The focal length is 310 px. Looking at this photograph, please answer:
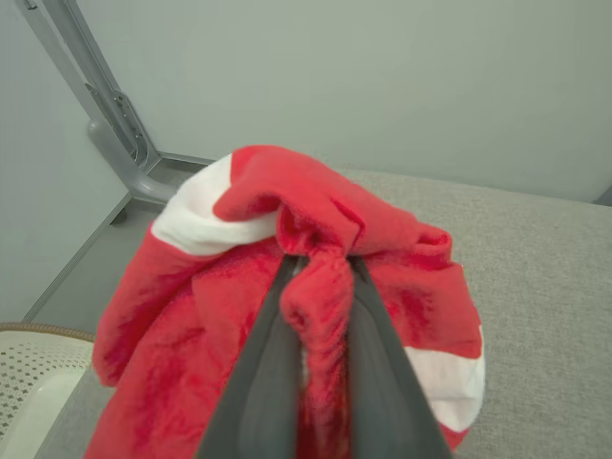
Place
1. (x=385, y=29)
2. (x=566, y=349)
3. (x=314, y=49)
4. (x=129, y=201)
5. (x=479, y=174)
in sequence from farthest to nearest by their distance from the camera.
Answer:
(x=129, y=201), (x=479, y=174), (x=314, y=49), (x=385, y=29), (x=566, y=349)

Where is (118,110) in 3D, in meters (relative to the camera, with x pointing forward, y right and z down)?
(0.578, -0.356, -0.226)

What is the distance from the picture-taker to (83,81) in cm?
49.6

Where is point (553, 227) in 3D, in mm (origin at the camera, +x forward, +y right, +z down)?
(224, 183, -2)

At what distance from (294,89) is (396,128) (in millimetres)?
190

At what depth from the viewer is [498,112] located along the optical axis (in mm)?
455

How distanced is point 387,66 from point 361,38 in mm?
56

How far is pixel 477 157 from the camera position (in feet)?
1.72

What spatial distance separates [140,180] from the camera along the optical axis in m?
0.64

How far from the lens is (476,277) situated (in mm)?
202

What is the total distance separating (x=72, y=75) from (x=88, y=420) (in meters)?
0.52

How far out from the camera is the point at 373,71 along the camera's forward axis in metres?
0.47

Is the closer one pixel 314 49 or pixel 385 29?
pixel 385 29

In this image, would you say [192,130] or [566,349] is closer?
[566,349]

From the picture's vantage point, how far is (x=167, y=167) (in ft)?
2.35

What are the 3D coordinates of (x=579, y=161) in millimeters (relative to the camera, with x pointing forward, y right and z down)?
(471, 433, -108)

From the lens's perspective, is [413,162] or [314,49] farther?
[413,162]

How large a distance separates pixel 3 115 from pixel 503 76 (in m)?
0.69

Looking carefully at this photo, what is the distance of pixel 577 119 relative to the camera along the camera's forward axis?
0.42 meters

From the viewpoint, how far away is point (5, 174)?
42.8cm

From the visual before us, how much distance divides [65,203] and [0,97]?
0.19 meters

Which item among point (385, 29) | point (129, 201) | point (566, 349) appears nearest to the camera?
point (566, 349)

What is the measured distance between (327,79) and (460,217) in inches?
14.42
